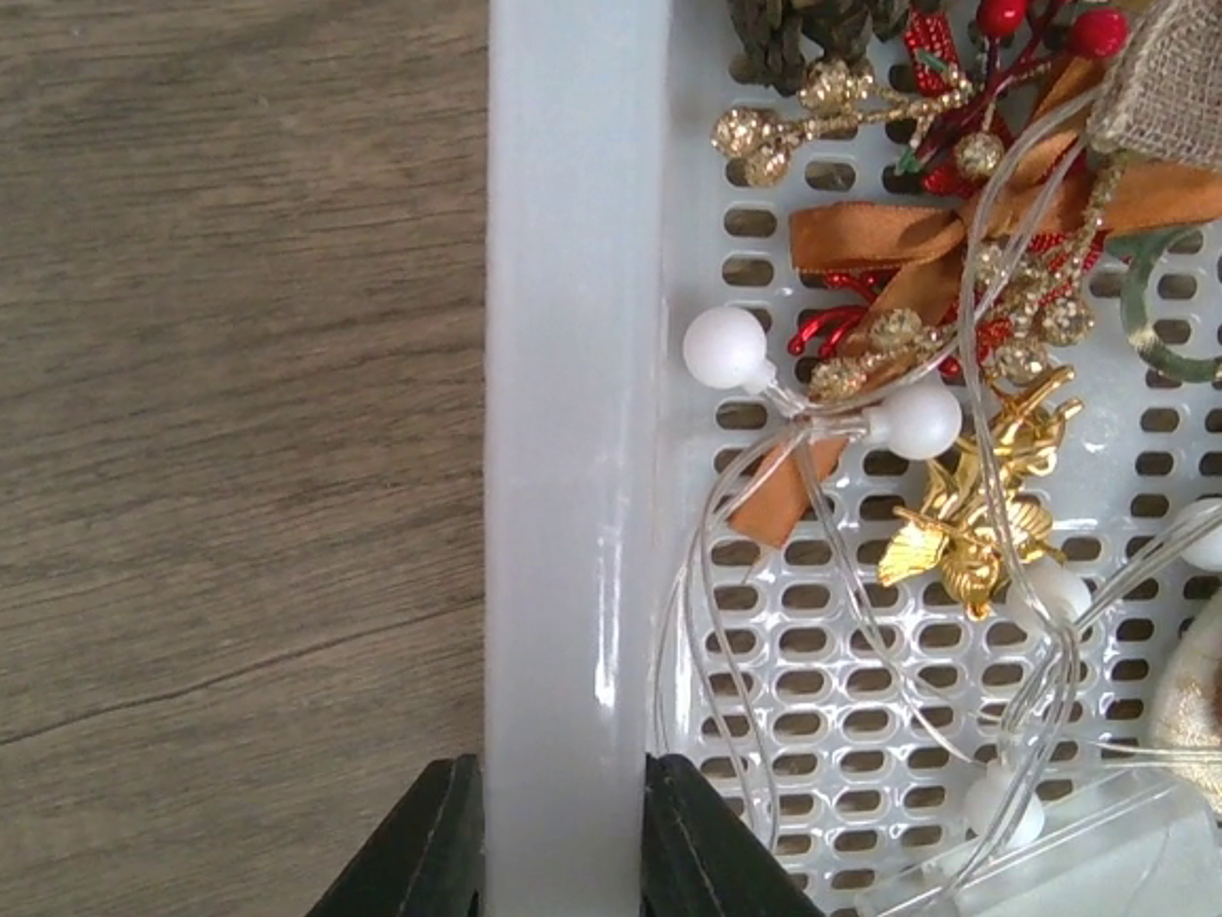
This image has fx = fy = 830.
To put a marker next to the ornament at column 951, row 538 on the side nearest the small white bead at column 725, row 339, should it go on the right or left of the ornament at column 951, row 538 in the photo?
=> Left.
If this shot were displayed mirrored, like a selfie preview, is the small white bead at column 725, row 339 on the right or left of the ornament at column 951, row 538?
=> Right.
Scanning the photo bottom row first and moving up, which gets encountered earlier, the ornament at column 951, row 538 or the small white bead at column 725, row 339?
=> The ornament.
